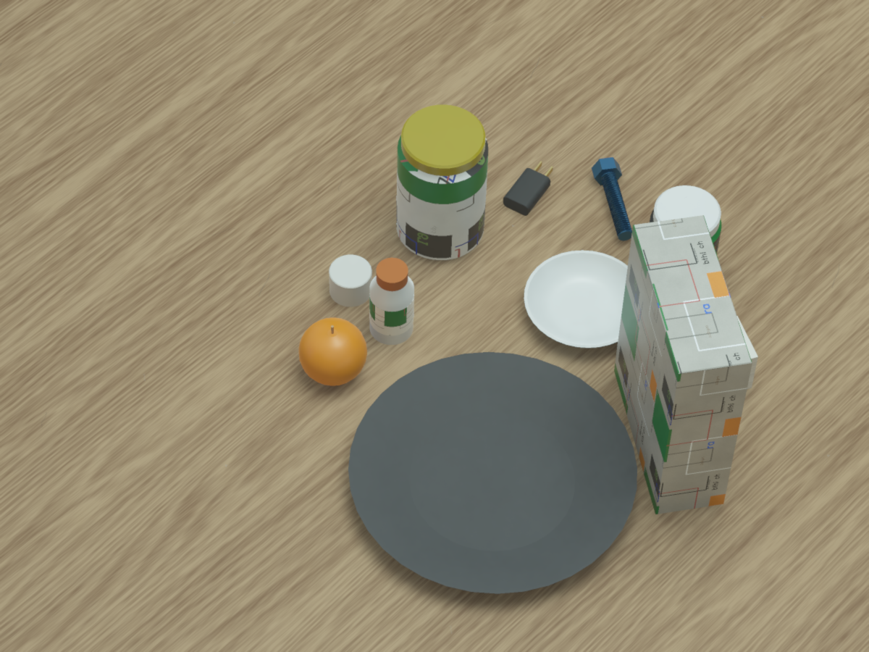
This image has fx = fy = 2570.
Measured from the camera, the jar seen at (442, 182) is 2.43 meters away.
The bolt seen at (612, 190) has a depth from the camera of 2.56 meters.
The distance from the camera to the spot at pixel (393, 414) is 2.40 meters.
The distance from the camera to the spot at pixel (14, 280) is 2.50 meters.
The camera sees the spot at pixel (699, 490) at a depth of 2.34 meters.
